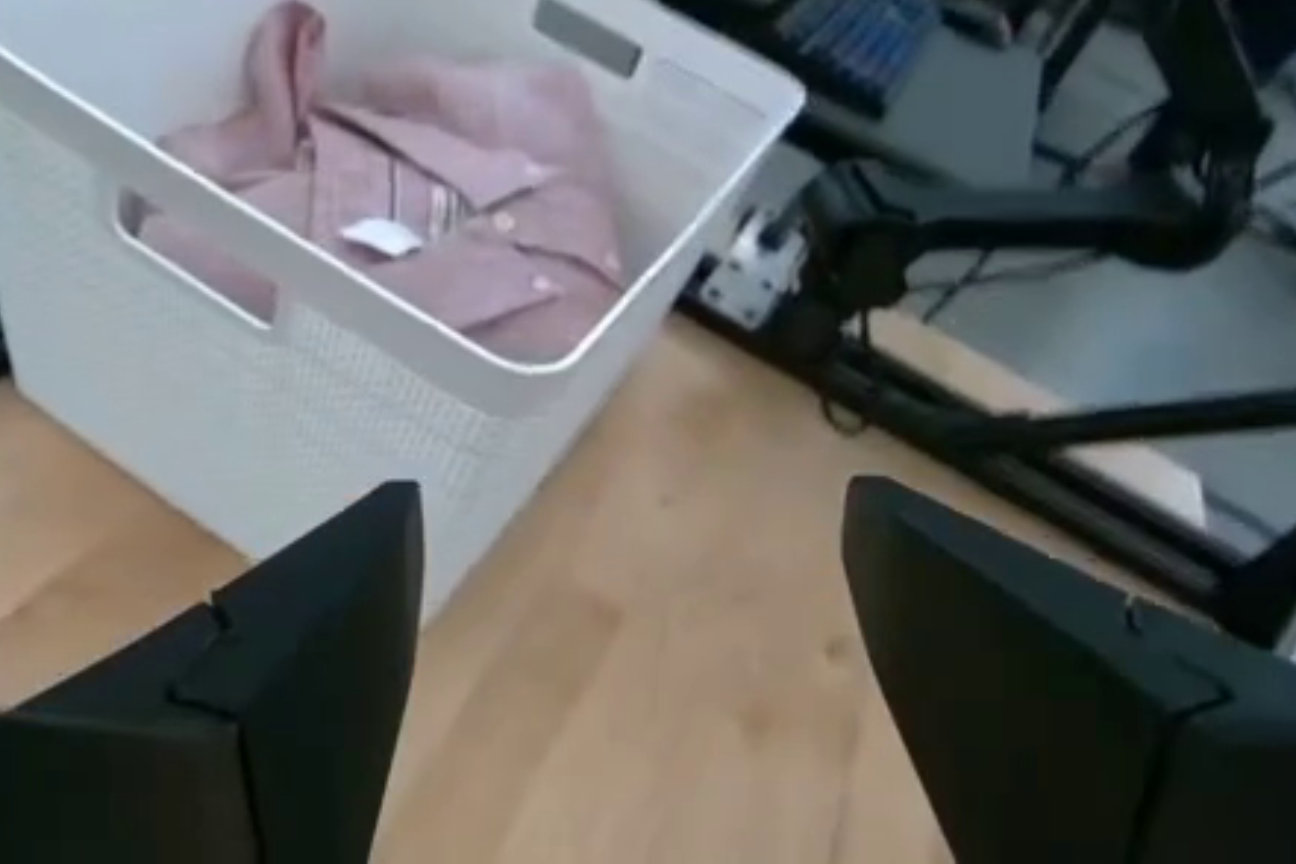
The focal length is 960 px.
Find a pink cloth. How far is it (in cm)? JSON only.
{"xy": [462, 154], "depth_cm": 55.1}
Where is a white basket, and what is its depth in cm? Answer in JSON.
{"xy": [260, 418], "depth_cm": 39.2}
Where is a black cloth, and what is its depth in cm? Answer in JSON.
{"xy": [1285, 7], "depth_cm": 312.1}
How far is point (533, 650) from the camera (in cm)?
48.9
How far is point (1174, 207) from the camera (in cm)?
67.2
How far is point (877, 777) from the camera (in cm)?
49.5
